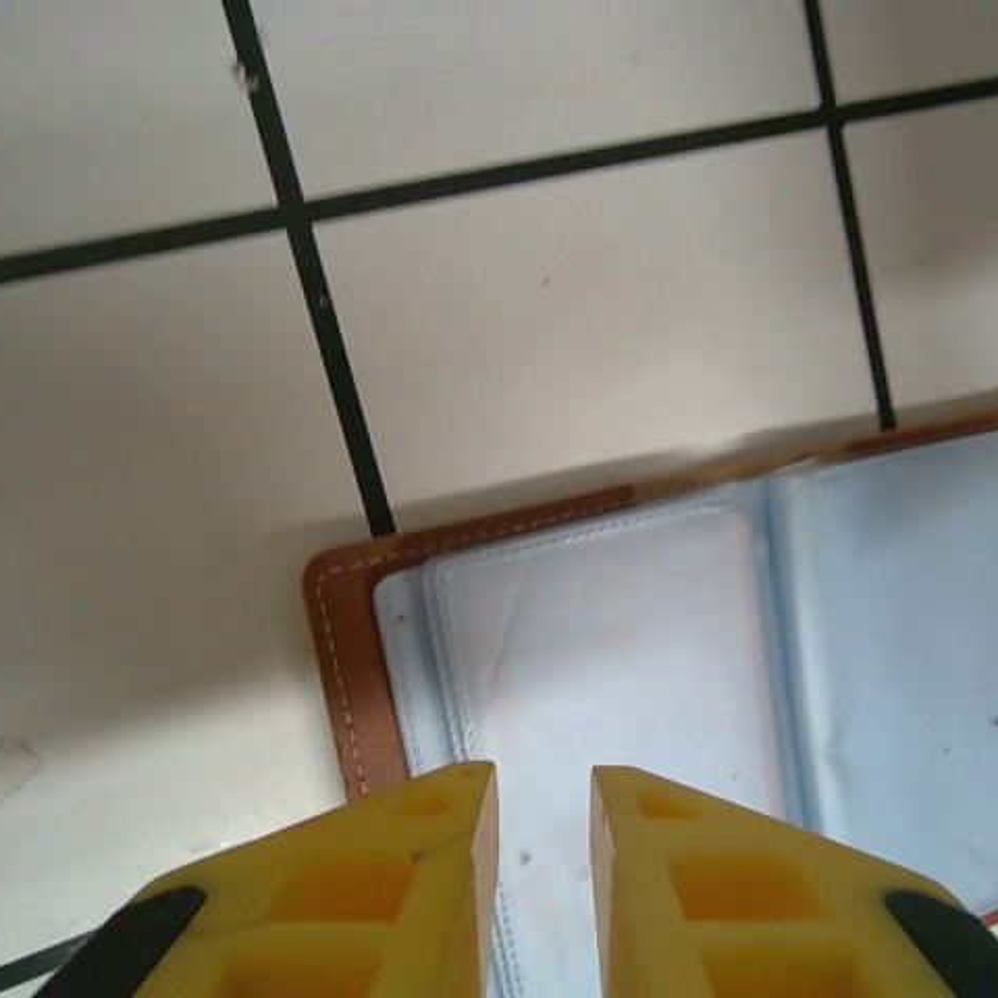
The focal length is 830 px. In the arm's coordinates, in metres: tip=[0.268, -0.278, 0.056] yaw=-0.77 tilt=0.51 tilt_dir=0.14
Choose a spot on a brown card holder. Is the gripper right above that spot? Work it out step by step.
Brown card holder: pixel (344, 576)
Going straight down, the gripper lands at: (465, 706)
Offset right in the image ≈ -0.018 m
Offset up in the image ≈ 0.021 m
Image right, in the arm's axes = (cos(yaw), sin(yaw)) = (cos(-0.77), sin(-0.77)) = (0.718, -0.696)
Image up, in the arm's axes = (-sin(yaw), cos(yaw)) = (0.696, 0.718)
Move = offset right · image right + offset up · image up = -0.018 · (0.718, -0.696) + 0.021 · (0.696, 0.718) = (0.002, 0.028) m
Goal = tip + move = (0.268, -0.278) + (0.002, 0.028) = (0.270, -0.250) m
Distance to move = √(0.002² + 0.028²) = 0.028 m
Lined up (within 0.02 m)? 0.028 ≥ 0.02, so no
